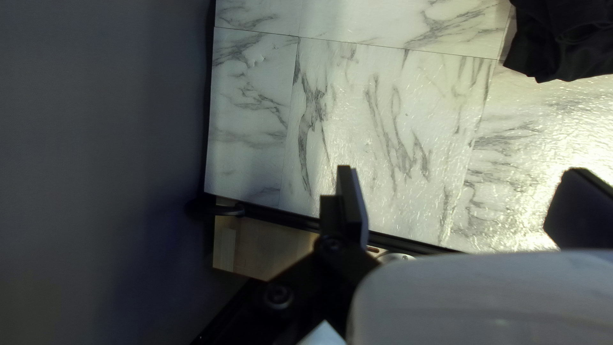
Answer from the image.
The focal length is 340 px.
(1) Is the point at <252, 175> nearer the camera than the t-shirt at pixel <565, 38>, or is it the reverse?
Solution: the t-shirt at pixel <565, 38>
(2) Is the point at <291, 301> nearer to the camera than the point at <223, 35>, or the other way round?
Solution: the point at <291, 301>
(3) Length of the straight line joining the point at <482, 71> and the point at <417, 125>?
Solution: about 11.9 cm
(4) Estimate how far from the lens the point at <377, 166> is.
Solution: about 58.9 cm
